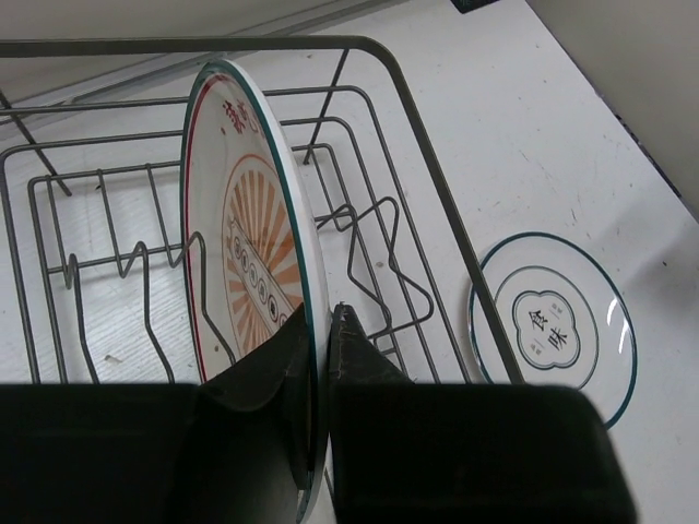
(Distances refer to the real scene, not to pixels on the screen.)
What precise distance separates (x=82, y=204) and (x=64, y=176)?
0.021 m

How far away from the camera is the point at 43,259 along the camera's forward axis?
0.866ft

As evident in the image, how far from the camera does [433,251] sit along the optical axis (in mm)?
372

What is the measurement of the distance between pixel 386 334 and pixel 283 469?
0.884 feet

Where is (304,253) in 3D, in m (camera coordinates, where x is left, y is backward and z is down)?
(0.010, -0.113, -0.003)

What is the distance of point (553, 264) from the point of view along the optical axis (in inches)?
15.80

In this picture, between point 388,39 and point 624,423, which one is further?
point 388,39

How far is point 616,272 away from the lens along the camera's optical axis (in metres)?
0.438

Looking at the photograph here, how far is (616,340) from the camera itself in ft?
1.296

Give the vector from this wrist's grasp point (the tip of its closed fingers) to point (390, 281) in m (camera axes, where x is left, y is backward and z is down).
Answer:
(-0.045, -0.200, -0.005)

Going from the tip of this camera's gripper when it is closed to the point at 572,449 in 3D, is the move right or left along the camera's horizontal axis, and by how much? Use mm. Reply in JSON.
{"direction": "right", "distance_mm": 22}

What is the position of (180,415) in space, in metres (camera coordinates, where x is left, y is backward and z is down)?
(0.013, -0.035, 0.012)

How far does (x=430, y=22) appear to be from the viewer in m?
0.455

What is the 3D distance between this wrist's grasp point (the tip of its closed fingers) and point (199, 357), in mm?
154

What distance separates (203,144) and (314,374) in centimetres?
14.2

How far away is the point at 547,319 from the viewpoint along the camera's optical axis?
384 mm

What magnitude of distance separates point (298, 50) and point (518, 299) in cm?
29.9

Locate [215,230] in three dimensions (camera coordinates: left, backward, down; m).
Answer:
(0.065, -0.221, -0.018)

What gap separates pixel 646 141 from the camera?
56.6 cm

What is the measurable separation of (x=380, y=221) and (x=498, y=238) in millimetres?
125

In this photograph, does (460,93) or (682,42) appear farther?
(682,42)

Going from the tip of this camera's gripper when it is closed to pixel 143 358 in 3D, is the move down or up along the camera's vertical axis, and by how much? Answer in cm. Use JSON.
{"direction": "down", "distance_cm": 4.3}

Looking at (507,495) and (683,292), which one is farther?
(683,292)

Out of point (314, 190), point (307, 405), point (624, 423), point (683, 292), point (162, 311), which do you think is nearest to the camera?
point (307, 405)

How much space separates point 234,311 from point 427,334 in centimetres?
18.2

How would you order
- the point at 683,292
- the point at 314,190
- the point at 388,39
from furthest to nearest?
the point at 683,292
the point at 388,39
the point at 314,190

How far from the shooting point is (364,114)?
0.391 metres
